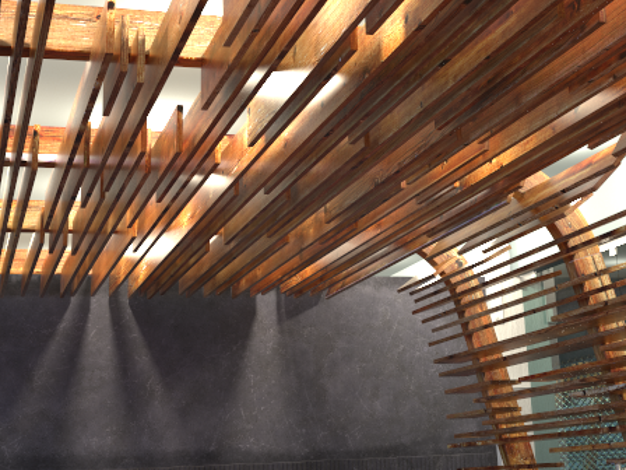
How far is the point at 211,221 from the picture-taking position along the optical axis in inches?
262

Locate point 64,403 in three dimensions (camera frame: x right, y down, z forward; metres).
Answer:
(-1.73, 1.15, 9.07)

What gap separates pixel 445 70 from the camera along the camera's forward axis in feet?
14.6

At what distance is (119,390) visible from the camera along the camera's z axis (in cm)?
918

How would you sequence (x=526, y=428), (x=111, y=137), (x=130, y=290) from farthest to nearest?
(x=130, y=290) > (x=526, y=428) > (x=111, y=137)

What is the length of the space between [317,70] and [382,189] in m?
1.93

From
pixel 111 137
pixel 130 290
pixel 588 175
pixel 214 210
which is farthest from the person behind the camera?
pixel 130 290

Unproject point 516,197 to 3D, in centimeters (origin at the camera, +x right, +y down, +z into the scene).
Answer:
(111, -20, 672)

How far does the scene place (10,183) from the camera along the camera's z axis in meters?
5.64

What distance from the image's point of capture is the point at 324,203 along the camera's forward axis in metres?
6.28

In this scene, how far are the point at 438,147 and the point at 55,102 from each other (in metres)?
2.37

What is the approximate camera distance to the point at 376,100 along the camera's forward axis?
4.56 m

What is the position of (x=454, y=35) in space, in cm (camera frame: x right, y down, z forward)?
(45, -63, 384)

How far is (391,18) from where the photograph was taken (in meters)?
3.97

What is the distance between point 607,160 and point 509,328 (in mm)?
4500

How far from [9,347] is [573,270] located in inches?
169

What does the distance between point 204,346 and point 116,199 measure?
3510mm

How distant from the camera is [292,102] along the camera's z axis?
4.66 m

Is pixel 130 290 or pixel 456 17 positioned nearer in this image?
pixel 456 17

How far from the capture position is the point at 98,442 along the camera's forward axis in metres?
9.08

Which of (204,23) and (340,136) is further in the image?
(340,136)

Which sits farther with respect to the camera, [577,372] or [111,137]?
[577,372]

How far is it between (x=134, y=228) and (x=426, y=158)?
7.08ft
